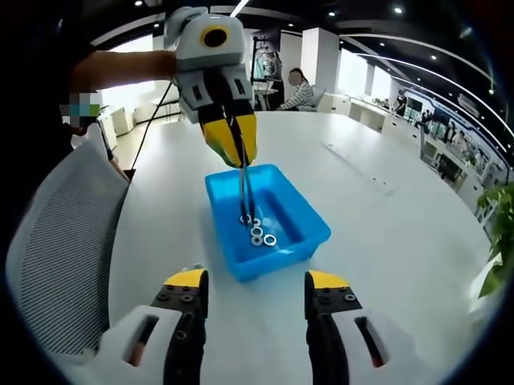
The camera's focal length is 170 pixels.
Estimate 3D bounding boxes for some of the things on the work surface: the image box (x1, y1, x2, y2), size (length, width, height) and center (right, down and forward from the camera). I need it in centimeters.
blue plastic tray: [206, 164, 331, 282], [16.9, 12.5, 5.3], [0.3, 3.1, 23.6] cm

